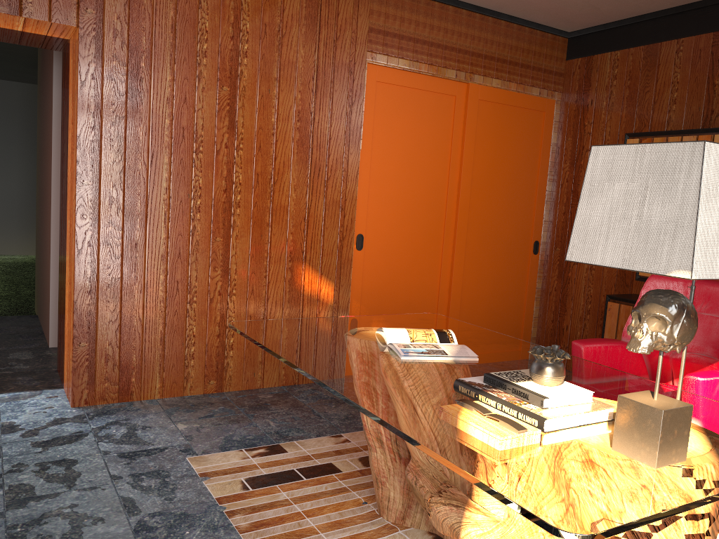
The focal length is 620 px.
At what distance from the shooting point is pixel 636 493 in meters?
1.30

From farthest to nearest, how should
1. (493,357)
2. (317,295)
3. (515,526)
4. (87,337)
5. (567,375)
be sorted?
(317,295) → (87,337) → (493,357) → (567,375) → (515,526)

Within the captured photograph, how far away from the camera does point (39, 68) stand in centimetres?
530

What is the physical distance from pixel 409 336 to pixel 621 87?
2921 mm

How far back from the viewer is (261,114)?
362 centimetres

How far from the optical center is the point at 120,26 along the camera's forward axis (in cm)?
318

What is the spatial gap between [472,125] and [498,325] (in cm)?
154

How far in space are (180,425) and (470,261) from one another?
242 centimetres

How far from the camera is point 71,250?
3307mm

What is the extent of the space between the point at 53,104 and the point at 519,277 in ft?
11.8

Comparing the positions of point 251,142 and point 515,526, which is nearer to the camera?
point 515,526

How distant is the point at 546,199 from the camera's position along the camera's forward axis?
4913 millimetres

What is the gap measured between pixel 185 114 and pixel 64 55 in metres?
0.86

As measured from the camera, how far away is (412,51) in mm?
4087

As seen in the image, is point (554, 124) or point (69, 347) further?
point (554, 124)

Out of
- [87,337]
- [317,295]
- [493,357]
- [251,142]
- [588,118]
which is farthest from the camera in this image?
[588,118]

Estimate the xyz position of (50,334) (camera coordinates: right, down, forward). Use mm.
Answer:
(-2196, 461, 4420)

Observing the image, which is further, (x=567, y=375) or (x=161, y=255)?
(x=161, y=255)

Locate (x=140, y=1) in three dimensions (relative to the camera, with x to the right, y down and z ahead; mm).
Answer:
(-1130, -1383, 3206)

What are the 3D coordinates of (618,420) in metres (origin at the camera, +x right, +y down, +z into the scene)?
(0.63, 0.37, 1.52)

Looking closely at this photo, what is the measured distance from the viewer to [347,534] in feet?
7.36

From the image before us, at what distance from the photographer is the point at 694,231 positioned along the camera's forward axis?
1.23 metres

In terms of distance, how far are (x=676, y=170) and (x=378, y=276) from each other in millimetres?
3035
